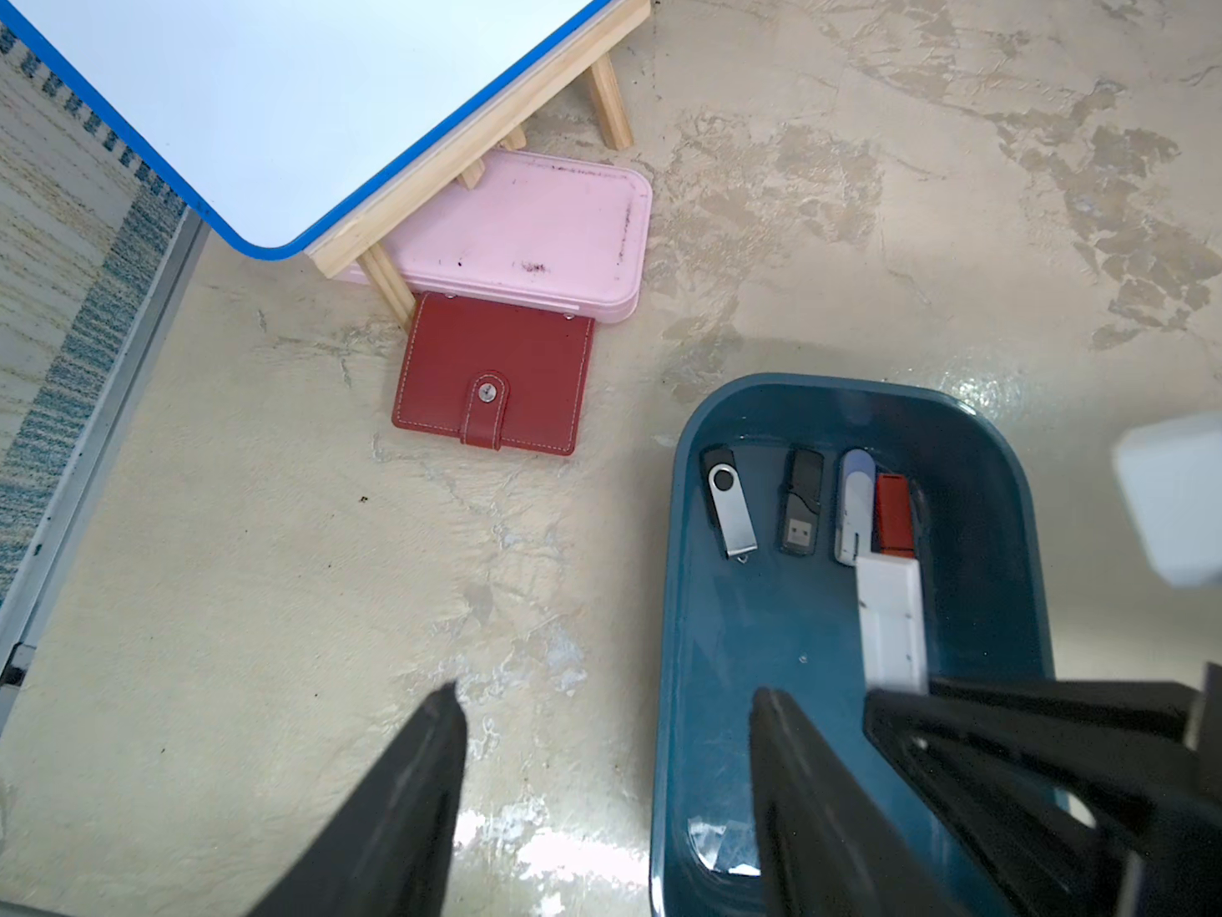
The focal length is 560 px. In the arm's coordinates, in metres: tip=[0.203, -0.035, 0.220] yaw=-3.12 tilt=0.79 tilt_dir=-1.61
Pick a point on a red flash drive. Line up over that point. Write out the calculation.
Red flash drive: at (891, 483)
Where the gripper would land: (595, 639)
Gap right in the image ≈ 0.164 m
Gap up in the image ≈ 0.074 m
Image right, in the arm's axes = (cos(yaw), sin(yaw)) = (cos(-3.12), sin(-3.12)) = (-1.000, -0.022)
Image up, in the arm's axes = (-sin(yaw), cos(yaw)) = (0.022, -1.000)
Move = gap right × image right + gap up × image up = 0.164 × (-1.000, -0.022) + 0.074 × (0.022, -1.000) = (-0.162, -0.078) m
Goal = tip + move = (0.203, -0.035) + (-0.162, -0.078) = (0.041, -0.113) m
Distance to move = √((-0.162)² + (-0.078)²) = 0.180 m
Lined up to begin with (within 0.02 m)? 0.180 ≥ 0.02, so no
